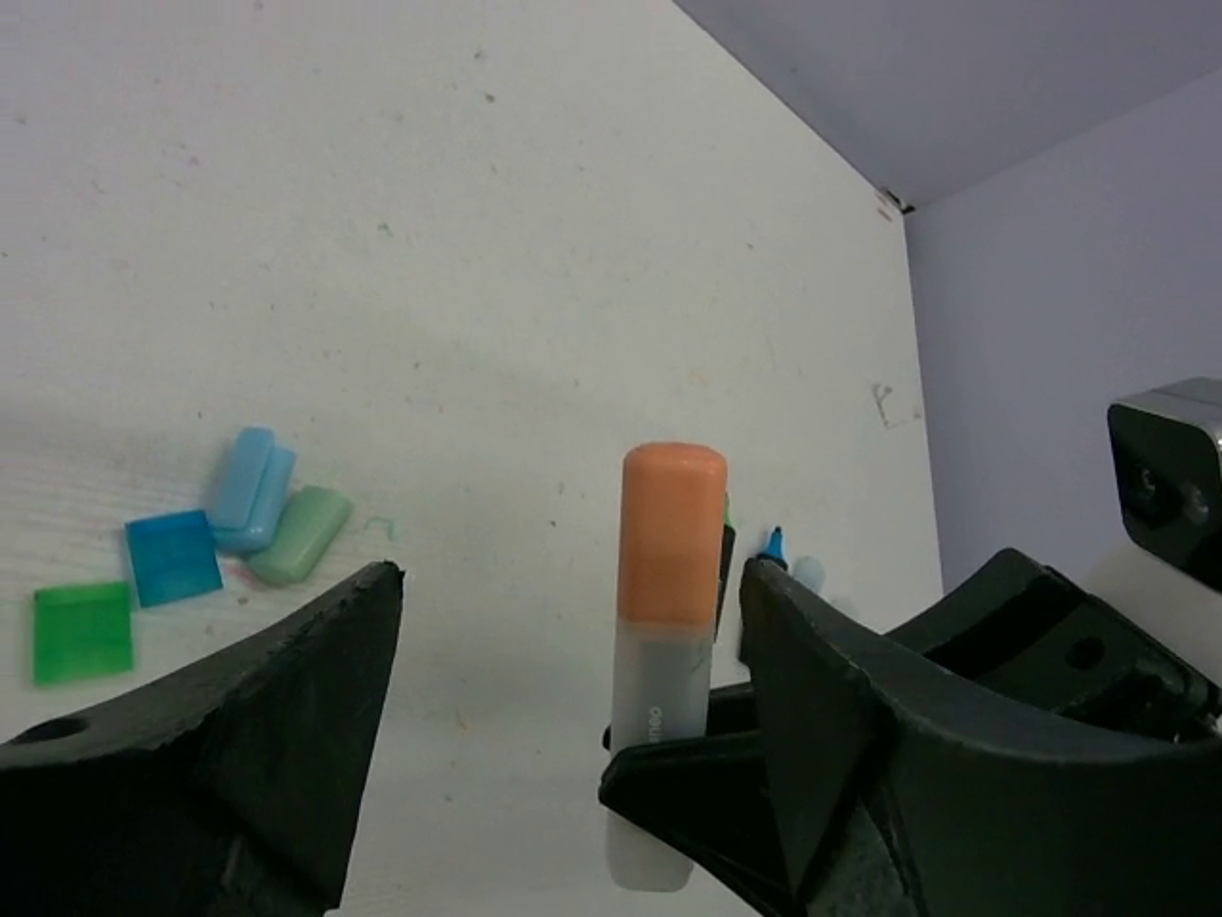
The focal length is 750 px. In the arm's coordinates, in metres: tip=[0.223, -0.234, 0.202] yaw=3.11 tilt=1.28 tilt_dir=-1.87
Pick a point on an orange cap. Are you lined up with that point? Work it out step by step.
Orange cap: at (673, 497)
Where the gripper would land if lowered vertically: (265, 650)
Error right in the picture ~ 0.019 m
Error up in the picture ~ 0.021 m
Picture right, in the arm's axes = (cos(yaw), sin(yaw)) = (cos(3.11), sin(3.11)) = (-1.000, 0.032)
Picture up, in the arm's axes = (-sin(yaw), cos(yaw)) = (-0.032, -1.000)
Move = error right * picture right + error up * picture up = 0.019 * (-1.000, 0.032) + 0.021 * (-0.032, -1.000) = (-0.020, -0.020) m
Target = tip + move = (0.223, -0.234) + (-0.020, -0.020) = (0.203, -0.254) m
Length of the move = sqrt((-0.020)**2 + (-0.020)**2) = 0.028 m
Lined up (within 0.02 m)? 0.028 >= 0.02, so no
